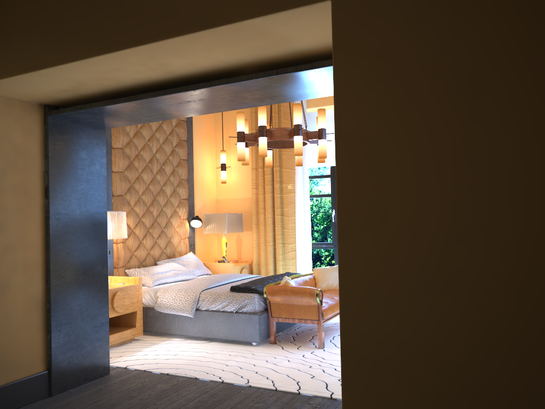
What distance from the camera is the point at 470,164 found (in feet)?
5.78

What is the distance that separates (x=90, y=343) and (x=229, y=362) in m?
1.21

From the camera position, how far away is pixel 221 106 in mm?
3399

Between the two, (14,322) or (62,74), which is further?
(14,322)

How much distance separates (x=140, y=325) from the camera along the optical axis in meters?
5.19

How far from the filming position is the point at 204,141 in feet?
25.1

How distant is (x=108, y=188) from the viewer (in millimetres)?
5698

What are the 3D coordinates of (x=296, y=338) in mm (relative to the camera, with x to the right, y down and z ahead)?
(261, 1341, 5086)

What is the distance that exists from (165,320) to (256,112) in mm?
3648

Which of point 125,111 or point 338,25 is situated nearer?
point 338,25

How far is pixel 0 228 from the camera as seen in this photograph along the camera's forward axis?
325cm

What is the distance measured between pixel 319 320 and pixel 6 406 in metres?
2.71

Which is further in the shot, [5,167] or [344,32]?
[5,167]

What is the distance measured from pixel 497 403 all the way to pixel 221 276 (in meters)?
4.40

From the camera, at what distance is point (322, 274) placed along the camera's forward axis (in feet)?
19.4

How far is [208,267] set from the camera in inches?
282

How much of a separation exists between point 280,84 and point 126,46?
3.01ft

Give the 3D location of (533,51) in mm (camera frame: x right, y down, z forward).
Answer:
(924, -578, 1673)

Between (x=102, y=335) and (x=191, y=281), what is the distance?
5.61ft

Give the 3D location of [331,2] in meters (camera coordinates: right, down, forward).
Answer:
(0.25, -0.90, 2.01)

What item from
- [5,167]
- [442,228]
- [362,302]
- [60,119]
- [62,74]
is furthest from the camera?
[60,119]

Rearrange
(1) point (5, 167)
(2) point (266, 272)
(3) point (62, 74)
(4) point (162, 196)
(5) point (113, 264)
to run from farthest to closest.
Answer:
(2) point (266, 272) > (4) point (162, 196) > (5) point (113, 264) > (1) point (5, 167) > (3) point (62, 74)

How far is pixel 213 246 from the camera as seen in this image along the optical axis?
25.6 ft
